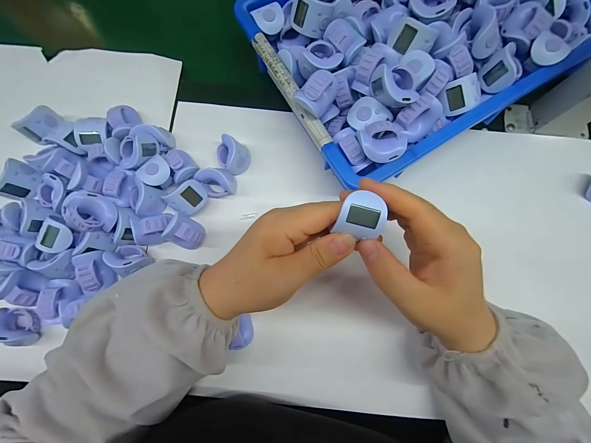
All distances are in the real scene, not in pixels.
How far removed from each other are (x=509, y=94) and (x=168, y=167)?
33.3 cm

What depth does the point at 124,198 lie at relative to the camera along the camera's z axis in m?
0.28

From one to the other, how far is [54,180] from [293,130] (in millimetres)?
253

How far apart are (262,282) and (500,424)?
209 millimetres

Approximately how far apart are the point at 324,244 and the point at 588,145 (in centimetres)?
36.1

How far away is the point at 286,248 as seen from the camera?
0.619 feet

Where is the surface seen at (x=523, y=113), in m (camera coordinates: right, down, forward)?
(0.276, -0.131, 0.329)

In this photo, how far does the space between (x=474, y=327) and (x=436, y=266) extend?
5.4cm

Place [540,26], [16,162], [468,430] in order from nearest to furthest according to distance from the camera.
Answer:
[468,430] < [540,26] < [16,162]

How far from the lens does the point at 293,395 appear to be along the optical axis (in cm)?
26.8

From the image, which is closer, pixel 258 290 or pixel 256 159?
pixel 258 290

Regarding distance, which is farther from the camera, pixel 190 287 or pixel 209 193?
pixel 209 193

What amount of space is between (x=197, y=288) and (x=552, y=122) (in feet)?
1.33

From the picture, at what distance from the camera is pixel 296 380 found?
270mm

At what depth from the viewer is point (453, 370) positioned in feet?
0.67

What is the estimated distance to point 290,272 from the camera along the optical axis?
0.593 ft

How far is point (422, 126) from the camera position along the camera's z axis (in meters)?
0.25

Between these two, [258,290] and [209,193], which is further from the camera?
[209,193]

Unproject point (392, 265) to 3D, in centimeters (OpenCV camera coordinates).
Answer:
(6.3, 2.8, 17.6)

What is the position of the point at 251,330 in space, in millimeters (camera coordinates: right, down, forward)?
(-44, 108, 270)

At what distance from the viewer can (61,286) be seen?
0.859 feet

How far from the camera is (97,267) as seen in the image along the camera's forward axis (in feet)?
0.87

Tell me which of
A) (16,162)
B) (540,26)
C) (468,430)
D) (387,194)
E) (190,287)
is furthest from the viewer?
(16,162)
